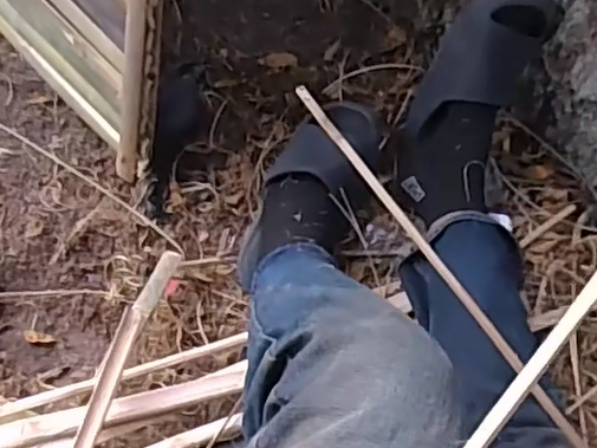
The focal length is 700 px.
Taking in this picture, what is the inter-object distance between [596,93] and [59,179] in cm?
73.6

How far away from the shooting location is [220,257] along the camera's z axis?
37.16 inches

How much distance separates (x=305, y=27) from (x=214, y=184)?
0.962 feet

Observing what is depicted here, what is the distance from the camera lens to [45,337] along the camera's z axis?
0.911 meters

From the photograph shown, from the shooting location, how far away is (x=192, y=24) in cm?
109.7

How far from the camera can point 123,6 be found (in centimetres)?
85.3

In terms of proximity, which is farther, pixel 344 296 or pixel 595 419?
pixel 595 419

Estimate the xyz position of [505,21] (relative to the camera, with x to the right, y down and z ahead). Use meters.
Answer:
(0.246, -0.238, 0.866)

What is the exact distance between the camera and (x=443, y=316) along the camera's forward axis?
2.624 feet

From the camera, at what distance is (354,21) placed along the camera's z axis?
1085 millimetres

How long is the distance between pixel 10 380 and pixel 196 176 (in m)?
0.368

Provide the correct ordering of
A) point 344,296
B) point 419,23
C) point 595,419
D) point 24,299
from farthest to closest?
point 419,23 → point 24,299 → point 595,419 → point 344,296

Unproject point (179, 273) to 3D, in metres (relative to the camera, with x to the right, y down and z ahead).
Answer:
(-0.157, 0.067, 0.910)

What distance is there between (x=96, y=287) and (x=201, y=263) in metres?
0.148

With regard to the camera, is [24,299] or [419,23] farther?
[419,23]

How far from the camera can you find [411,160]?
0.958 m

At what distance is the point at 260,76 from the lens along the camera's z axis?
1.058 m

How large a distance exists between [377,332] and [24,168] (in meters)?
0.789

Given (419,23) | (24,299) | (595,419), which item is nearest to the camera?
(595,419)

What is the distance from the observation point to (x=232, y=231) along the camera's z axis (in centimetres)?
95.0

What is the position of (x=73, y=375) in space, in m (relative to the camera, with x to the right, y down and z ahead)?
(-0.287, 0.195, 0.875)

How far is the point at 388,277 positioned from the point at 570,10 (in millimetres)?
392
